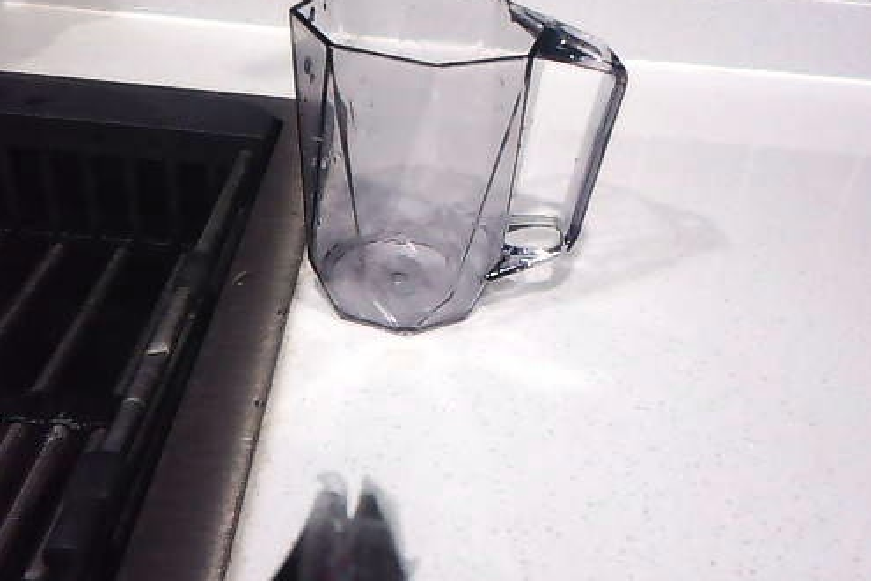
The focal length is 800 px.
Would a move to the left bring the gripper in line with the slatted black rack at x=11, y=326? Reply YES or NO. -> YES
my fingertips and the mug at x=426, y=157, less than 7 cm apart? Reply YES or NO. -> NO
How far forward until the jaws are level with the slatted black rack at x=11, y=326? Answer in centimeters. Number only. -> 20.9
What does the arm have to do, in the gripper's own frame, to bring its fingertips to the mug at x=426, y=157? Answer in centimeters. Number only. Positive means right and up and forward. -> (0.6, -3.0, 14.4)
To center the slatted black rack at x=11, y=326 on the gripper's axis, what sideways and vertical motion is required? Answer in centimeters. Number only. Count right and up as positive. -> (-18.0, -15.4)
